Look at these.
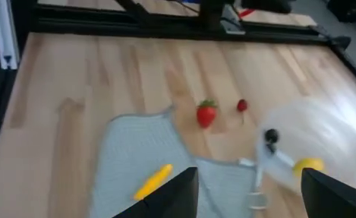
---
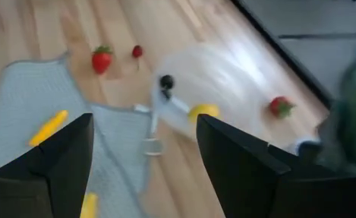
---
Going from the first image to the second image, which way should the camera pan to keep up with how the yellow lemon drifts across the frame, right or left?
left
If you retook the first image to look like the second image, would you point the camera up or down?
down
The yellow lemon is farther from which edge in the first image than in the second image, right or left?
left
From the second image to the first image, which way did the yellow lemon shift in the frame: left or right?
right
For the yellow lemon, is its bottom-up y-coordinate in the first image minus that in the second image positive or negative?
negative
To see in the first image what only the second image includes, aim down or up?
down
